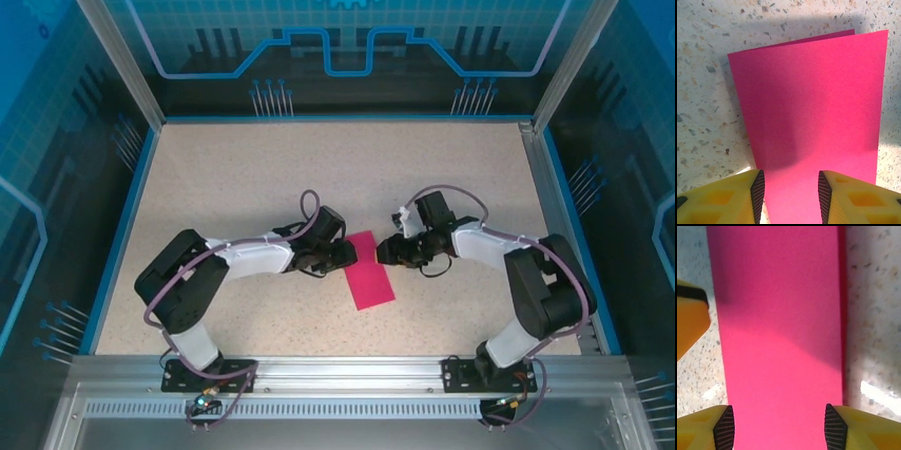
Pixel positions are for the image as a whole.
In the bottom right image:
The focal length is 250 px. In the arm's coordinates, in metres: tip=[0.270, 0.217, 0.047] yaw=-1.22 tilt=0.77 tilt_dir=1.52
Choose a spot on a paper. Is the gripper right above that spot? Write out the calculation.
Paper: pixel (778, 297)
Spot straight below the gripper: (829, 386)
Gap right in the image ~ -0.029 m
Gap up in the image ~ 0.041 m
Image right, in the arm's axes = (cos(yaw), sin(yaw)) = (cos(-1.22), sin(-1.22)) = (0.344, -0.939)
Image up, in the arm's axes = (-sin(yaw), cos(yaw)) = (0.939, 0.344)
Move = gap right * image right + gap up * image up = -0.029 * (0.344, -0.939) + 0.041 * (0.939, 0.344) = (0.029, 0.041) m
Target = tip + move = (0.270, 0.217) + (0.029, 0.041) = (0.299, 0.258) m
Distance to move = sqrt(0.029**2 + 0.041**2) = 0.050 m
Lined up (within 0.02 m)? 0.050 >= 0.02, so no
